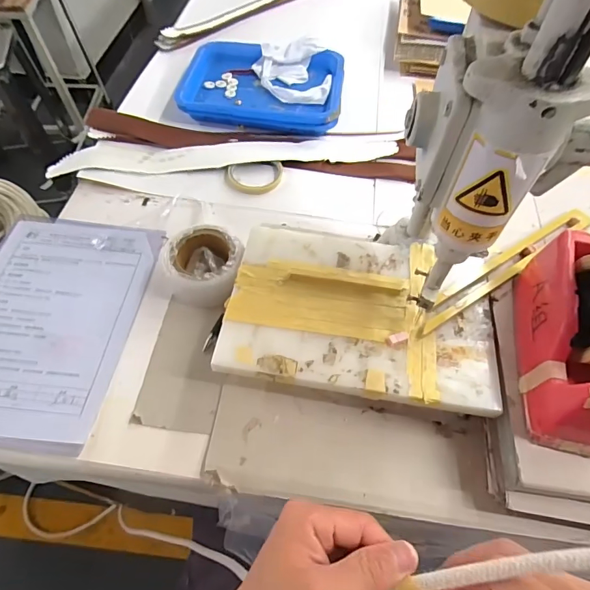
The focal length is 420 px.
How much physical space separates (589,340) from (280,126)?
56.1 cm

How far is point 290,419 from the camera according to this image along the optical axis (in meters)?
0.465

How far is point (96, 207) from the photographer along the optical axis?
2.034 ft

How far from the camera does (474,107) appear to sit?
27.4 centimetres

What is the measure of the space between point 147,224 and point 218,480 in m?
0.369

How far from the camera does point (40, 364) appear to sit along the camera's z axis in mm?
484

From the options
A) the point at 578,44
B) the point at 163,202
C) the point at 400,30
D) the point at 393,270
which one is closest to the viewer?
the point at 578,44

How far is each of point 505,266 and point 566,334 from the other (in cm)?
14.9

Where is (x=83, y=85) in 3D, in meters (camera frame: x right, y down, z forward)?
(-0.823, -0.813, 1.623)

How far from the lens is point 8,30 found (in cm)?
126.3

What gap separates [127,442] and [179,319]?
0.154 metres

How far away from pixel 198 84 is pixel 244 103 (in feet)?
0.308

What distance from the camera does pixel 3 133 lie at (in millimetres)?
1731

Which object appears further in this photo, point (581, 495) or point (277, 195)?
point (277, 195)

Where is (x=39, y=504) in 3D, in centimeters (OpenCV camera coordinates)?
(-62.3, 51.0, 101.8)

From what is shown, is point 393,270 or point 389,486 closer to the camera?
point 389,486

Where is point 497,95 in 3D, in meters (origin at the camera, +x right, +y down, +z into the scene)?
(0.121, -0.119, 0.250)

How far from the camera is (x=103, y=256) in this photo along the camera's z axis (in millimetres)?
575

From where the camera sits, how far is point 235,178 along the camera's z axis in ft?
2.167

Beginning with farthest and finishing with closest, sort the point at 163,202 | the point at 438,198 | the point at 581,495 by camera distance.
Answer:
the point at 163,202, the point at 581,495, the point at 438,198

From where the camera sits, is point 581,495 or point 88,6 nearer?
point 581,495

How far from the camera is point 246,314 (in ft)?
1.528
